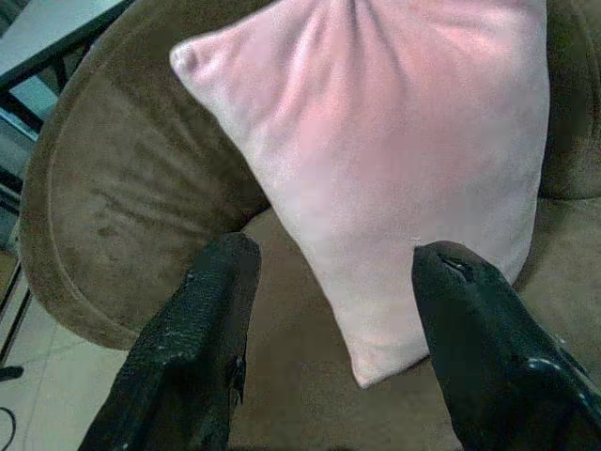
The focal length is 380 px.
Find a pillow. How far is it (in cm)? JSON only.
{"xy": [385, 121], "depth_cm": 26.2}
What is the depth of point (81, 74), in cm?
59.0
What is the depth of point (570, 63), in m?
0.398
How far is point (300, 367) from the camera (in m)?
0.501
